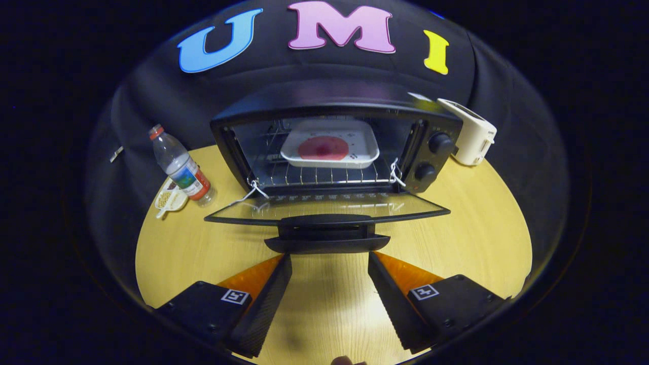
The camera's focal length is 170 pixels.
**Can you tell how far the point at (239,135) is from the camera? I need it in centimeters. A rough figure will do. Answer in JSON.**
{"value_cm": 19}

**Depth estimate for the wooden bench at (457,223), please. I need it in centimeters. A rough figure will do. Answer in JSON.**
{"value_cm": 25}

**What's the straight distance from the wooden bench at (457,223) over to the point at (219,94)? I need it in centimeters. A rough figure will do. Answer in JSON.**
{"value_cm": 79}

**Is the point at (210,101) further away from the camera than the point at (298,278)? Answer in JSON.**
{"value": true}

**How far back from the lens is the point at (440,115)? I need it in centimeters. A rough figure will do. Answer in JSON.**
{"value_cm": 15}

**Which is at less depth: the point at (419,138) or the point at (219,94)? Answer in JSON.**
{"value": "point at (419,138)"}

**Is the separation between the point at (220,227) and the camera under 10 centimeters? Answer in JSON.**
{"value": false}

